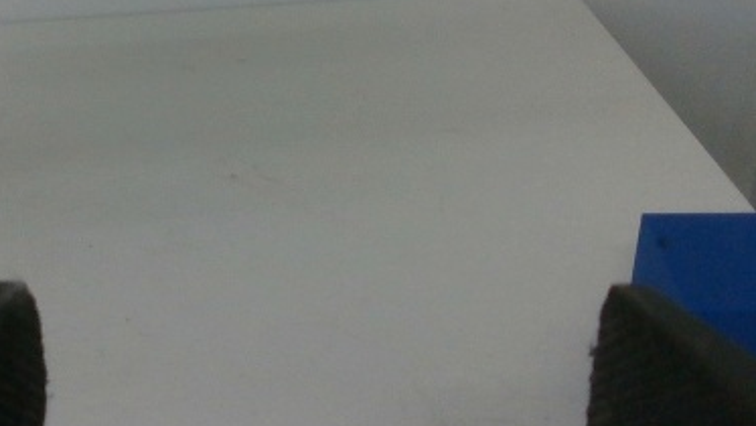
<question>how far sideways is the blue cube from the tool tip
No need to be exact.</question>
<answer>139 millimeters right.</answer>
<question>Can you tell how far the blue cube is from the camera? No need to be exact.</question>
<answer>281 millimeters.</answer>
